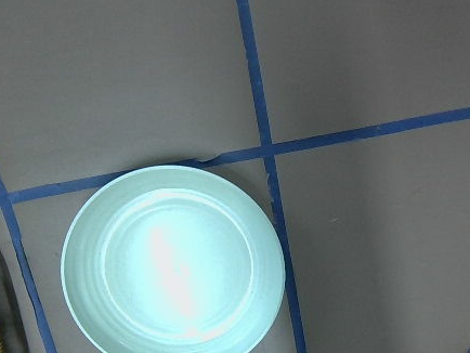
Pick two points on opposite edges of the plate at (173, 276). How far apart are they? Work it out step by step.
Actual size ≈ 19.8 cm
Edge pixels: (61, 271), (284, 271)
Size in the image = 284 − 61 = 223 px
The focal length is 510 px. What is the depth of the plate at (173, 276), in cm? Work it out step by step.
Distance = focal length × actual size / size in the image = 510 × 19.8 / 223 = 45.3 cm
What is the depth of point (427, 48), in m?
0.434
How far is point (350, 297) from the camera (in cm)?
49.2
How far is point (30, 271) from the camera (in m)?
0.467
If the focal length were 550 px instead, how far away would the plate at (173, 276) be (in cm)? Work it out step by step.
Distance = focal length × actual size / size in the image = 550 × 19.8 / 223 = 48.8 cm
